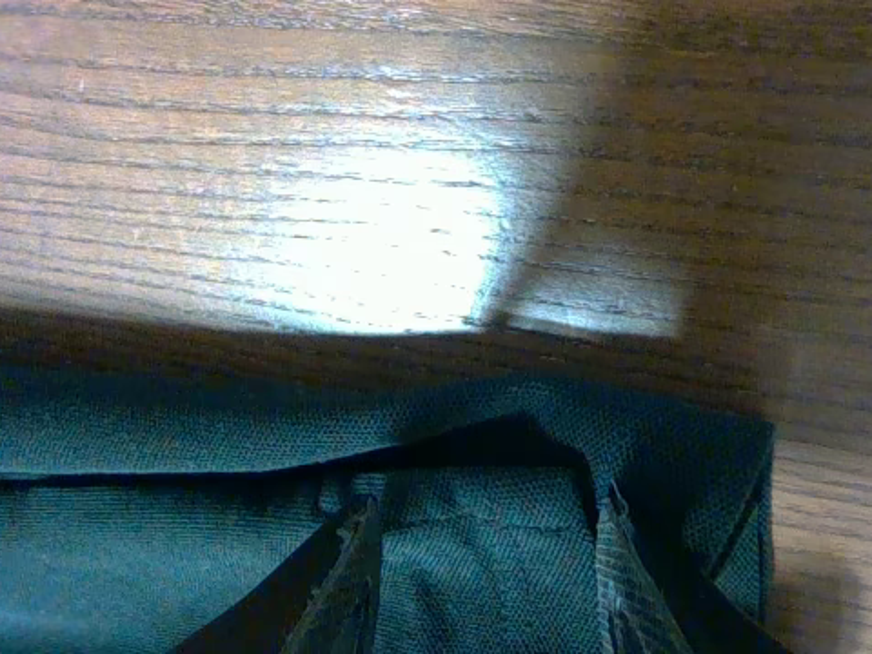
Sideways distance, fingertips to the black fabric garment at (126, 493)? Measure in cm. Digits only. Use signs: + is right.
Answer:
-7.5
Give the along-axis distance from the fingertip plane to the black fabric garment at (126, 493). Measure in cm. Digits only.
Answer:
2.3
